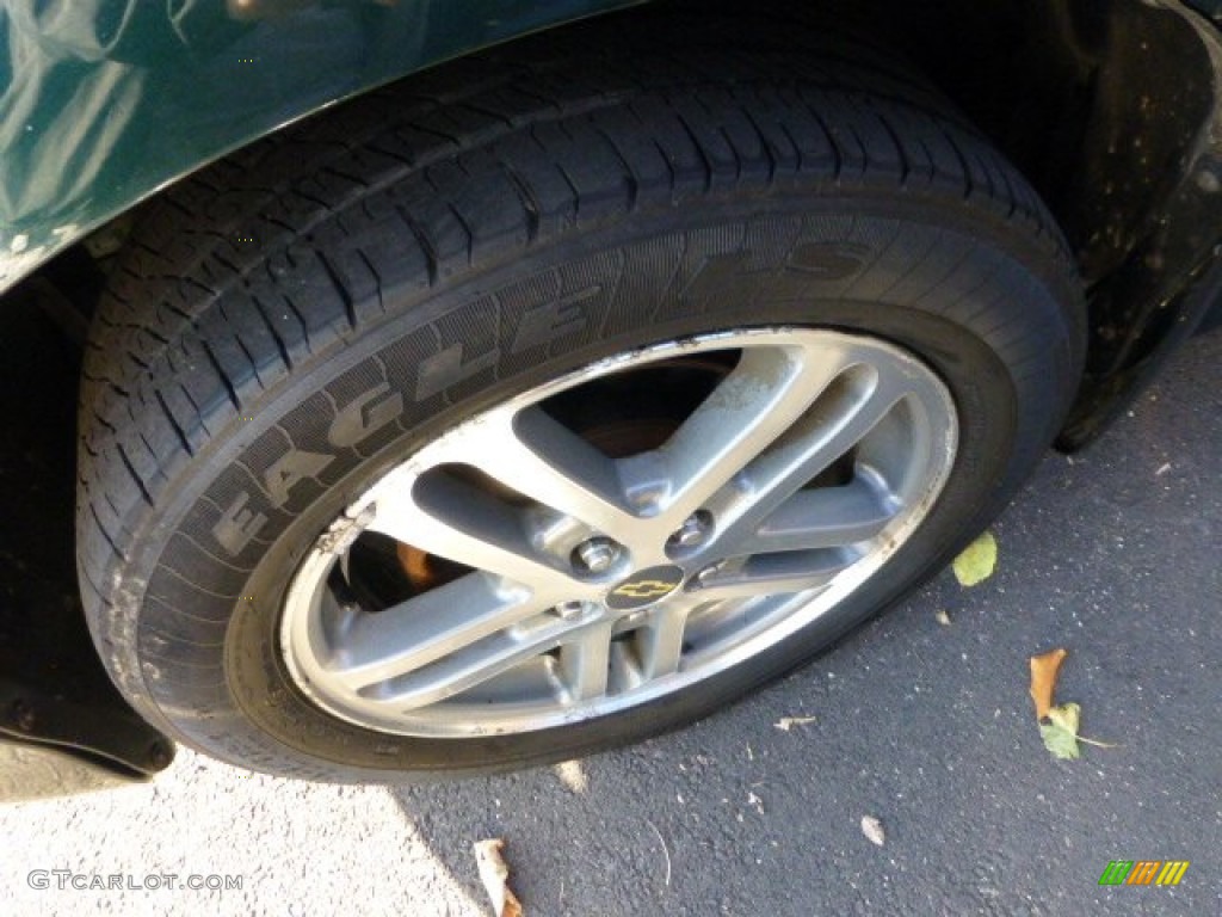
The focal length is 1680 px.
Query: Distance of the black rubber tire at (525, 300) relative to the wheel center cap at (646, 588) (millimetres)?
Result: 300
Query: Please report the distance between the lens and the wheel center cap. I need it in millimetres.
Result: 1169
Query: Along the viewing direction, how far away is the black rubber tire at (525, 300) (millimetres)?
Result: 938
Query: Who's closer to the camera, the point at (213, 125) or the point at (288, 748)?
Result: point at (213, 125)
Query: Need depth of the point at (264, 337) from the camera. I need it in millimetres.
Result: 936
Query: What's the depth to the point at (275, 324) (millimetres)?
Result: 935
